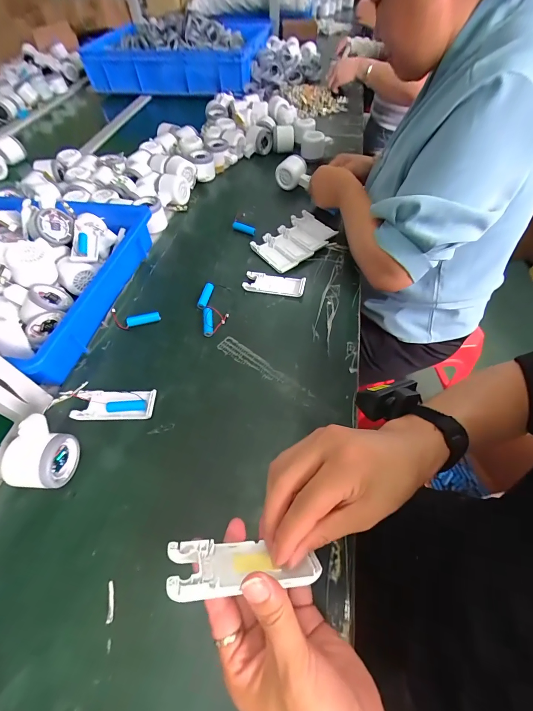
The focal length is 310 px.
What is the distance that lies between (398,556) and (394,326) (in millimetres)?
433

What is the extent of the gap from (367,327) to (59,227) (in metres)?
0.621

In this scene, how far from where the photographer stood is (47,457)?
1.141 feet

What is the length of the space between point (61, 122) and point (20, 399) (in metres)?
1.570

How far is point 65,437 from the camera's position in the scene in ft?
1.210

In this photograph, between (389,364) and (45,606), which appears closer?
(45,606)

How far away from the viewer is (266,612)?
0.631ft

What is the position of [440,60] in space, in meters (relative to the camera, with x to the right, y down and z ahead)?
(0.253, -0.429, 0.456)

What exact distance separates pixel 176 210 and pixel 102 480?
582 mm

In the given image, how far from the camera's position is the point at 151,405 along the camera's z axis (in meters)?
0.422

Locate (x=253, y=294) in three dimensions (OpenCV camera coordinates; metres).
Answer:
(-0.023, -0.105, 0.544)

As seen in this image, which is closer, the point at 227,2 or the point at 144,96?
the point at 144,96

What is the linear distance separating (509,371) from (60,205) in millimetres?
725

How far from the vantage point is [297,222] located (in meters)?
0.649

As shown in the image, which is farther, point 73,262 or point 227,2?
point 227,2

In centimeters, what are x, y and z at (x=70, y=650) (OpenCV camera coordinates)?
(-18.0, 27.1, 28.8)

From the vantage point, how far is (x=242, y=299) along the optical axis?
539 millimetres

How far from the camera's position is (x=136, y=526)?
1.129 ft

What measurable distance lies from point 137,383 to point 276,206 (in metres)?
0.538

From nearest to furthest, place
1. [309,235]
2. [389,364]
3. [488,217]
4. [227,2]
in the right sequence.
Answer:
[488,217]
[309,235]
[389,364]
[227,2]

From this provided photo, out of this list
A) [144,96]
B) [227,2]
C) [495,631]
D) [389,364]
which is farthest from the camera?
[227,2]

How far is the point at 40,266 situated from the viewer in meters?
0.484

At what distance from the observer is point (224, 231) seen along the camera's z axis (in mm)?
676
